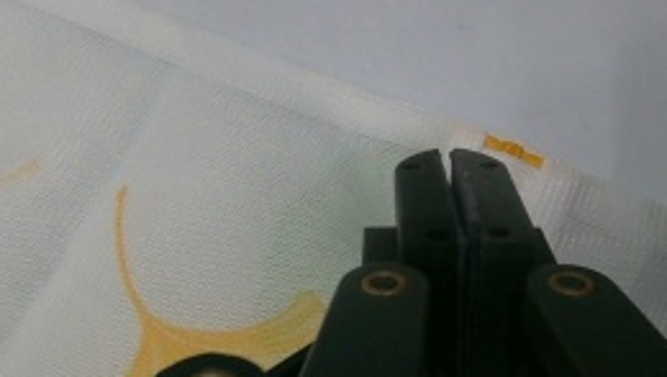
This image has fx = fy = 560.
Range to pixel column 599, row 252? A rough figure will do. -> 4 inches
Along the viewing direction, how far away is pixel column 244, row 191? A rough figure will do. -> 5 inches
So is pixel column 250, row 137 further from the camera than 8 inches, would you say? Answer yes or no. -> No
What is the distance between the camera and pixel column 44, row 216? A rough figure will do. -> 5 inches
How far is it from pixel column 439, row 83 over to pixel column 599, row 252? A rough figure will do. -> 2 inches
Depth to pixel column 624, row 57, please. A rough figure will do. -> 5 inches
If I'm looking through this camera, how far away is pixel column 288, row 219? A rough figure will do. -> 5 inches
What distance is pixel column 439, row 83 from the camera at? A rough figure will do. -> 5 inches
